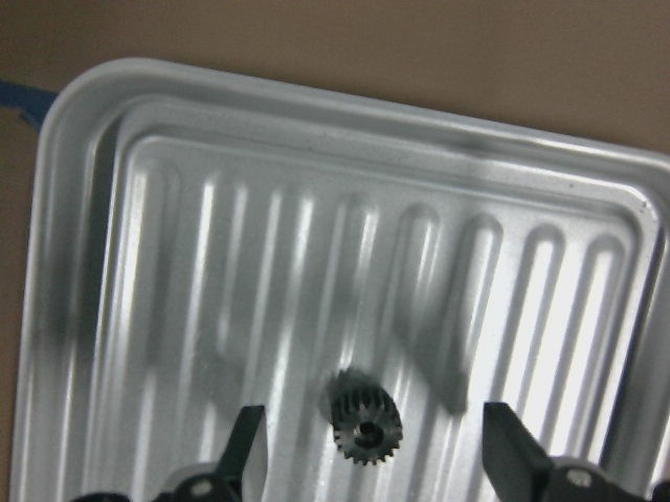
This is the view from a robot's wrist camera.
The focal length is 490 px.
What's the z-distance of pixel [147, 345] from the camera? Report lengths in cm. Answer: ~15.4 centimetres
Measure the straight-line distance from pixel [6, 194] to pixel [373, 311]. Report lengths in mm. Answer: ~118 millimetres
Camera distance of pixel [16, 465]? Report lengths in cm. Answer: ~15.0 centimetres
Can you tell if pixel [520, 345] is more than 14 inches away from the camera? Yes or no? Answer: no
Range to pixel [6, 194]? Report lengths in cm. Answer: ~14.7 centimetres
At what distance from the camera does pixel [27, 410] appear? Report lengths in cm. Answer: ~14.8 centimetres
